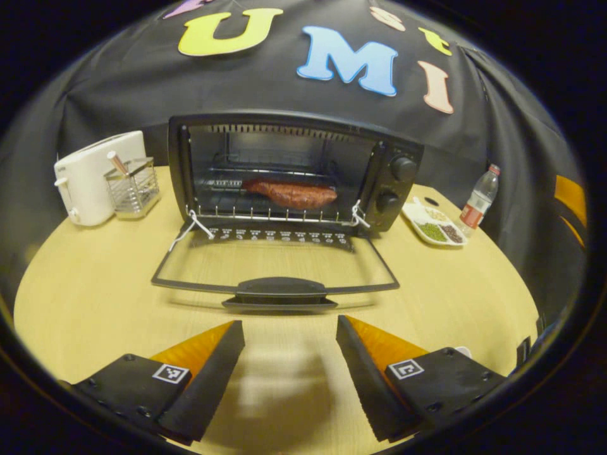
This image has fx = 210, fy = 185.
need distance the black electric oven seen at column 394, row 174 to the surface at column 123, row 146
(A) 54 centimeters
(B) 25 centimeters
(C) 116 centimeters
(A)
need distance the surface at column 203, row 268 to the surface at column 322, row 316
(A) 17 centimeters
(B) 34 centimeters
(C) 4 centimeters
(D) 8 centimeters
(A)
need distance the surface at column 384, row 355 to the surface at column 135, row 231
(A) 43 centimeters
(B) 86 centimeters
(A)
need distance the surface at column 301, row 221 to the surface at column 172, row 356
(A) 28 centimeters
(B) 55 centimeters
(A)
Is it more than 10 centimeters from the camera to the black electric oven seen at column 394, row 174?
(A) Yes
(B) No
(A)
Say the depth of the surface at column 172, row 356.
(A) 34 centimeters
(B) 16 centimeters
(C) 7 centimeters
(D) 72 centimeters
(C)
